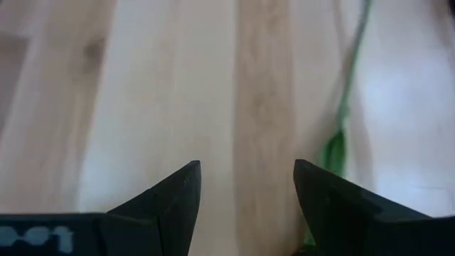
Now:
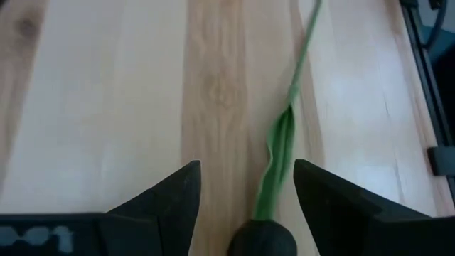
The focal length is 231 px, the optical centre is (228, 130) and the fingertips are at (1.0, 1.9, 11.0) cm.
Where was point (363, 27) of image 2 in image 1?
[411, 39]
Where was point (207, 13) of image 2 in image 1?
[255, 31]
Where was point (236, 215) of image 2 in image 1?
[288, 240]
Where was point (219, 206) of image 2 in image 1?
[272, 230]
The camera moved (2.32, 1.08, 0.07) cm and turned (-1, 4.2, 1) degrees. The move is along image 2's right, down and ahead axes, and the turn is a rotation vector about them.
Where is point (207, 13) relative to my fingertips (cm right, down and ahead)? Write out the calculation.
In image 1: (255, 31)
Lens distortion: small
Corrected for the turn = (255, 31) rotated by (1, -4.2, -1) degrees = (236, 26)
Shift in x = 236 − 207 = 29 px
Pixels from centre = 236 − 228 = 8 px
Depth = (focal length × move right − pixels from centre × move ahead) ÷ shift = (231 × 2.32 − 8 × 0.07) ÷ 29 = (535.92 − 0.56) ÷ 29 = 535.36 ÷ 29 = 18.5 cm
Right of the camera = (x − centre x) × depth ÷ focal length = (207 − 228) × 18.5 ÷ 231 = -1.7 cm
Down from the camera = (y − centre y) × depth ÷ focal length = (13 − 130) × 18.5 ÷ 231 = -9.4 cm
From the fingertips = (right, down, depth) − fingertips = (-1.7, -9.4, 18.5) − (1.0, 1.9, 11.0) = (-2.7, -11.3, 7.5) cm
Between the fingers? no
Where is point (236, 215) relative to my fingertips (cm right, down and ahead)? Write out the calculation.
In image 1: (288, 240)
Lens distortion: small
Corrected for the turn = (288, 240) rotated by (1, -4.2, -1) degrees = (272, 232)
Shift in x = 272 − 236 = 36 px
Pixels from centre = 272 − 228 = 44 px
Depth = (focal length × move right − pixels from centre × move ahead) ÷ shift = (231 × 2.32 − 44 × 0.07) ÷ 36 = (535.92 − 3.08) ÷ 36 = 532.84 ÷ 36 = 14.8 cm
Right of the camera = (x − centre x) × depth ÷ focal length = (236 − 228) × 14.8 ÷ 231 = 0.5 cm
Down from the camera = (y − centre y) × depth ÷ focal length = (215 − 130) × 14.8 ÷ 231 = 5.4 cm
From the fingertips = (right, down, depth) − fingertips = (0.5, 5.4, 14.8) − (1.0, 1.9, 11.0) = (-0.5, 3.5, 3.8) cm
Between the fingers? no
